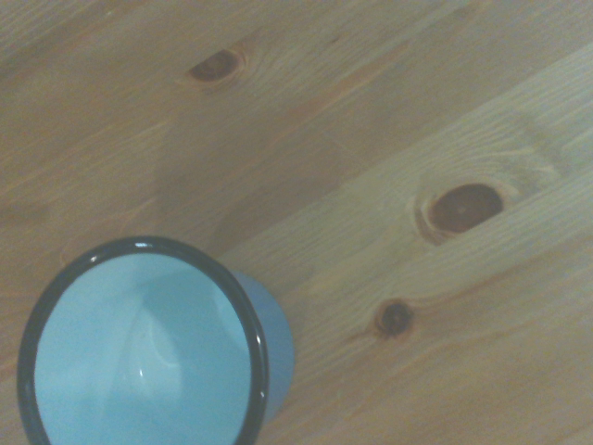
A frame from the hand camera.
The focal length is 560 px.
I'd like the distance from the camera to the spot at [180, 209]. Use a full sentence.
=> The range from the camera to the spot at [180, 209] is 283 millimeters.
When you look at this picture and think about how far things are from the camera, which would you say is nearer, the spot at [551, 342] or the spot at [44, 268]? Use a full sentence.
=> Weighing the spot at [551, 342] against the spot at [44, 268] for camera distance, the nearer is the spot at [551, 342].
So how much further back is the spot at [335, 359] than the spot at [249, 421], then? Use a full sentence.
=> Behind the spot at [249, 421], at a greater camera distance, sits the spot at [335, 359], by 74 millimeters.
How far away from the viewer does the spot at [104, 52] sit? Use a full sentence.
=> The camera's distance to the spot at [104, 52] comes out to 304 millimeters.
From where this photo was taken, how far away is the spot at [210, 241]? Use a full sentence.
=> The range from the camera to the spot at [210, 241] is 277 millimeters.
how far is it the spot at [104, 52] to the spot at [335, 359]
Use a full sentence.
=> The vector from the spot at [104, 52] to the spot at [335, 359] has a length of 202 millimeters.
